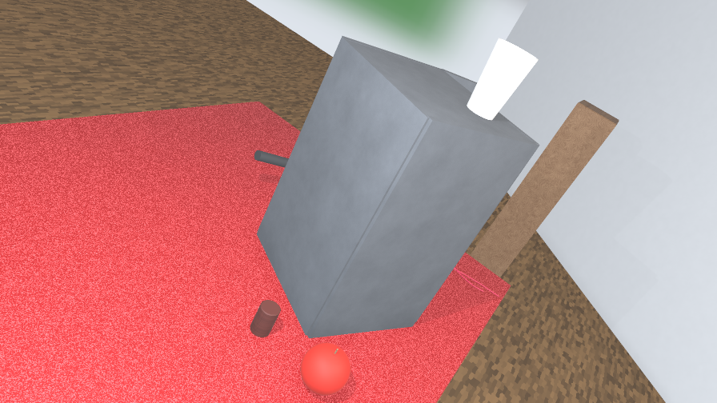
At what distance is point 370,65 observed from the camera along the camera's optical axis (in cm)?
78.7

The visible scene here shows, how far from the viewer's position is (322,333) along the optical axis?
0.89 m

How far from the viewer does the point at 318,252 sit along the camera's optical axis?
0.86 m

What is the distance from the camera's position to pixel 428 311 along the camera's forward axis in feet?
3.60

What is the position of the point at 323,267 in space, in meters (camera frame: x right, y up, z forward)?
(-0.059, -0.111, 0.850)

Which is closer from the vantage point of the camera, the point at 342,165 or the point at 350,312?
the point at 342,165

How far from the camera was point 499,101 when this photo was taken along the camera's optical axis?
80.6cm

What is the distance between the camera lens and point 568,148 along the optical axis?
220.0 cm

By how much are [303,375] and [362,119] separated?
40.5cm

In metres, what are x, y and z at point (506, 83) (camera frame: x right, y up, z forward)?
(0.232, 0.185, 0.788)

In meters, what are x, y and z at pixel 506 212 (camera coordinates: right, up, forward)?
(0.707, -0.051, 2.398)

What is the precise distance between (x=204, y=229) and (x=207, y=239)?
3.1 centimetres

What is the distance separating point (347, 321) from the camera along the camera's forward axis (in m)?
0.90

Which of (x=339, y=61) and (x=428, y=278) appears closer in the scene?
(x=339, y=61)

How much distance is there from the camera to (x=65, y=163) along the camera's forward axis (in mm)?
973

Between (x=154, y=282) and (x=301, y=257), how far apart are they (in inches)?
9.74

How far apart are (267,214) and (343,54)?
362 mm

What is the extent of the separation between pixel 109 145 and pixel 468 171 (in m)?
0.77

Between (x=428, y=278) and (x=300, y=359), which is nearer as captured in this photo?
(x=300, y=359)

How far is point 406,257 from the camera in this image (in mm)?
858

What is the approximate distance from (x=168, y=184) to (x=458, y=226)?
61.1 centimetres
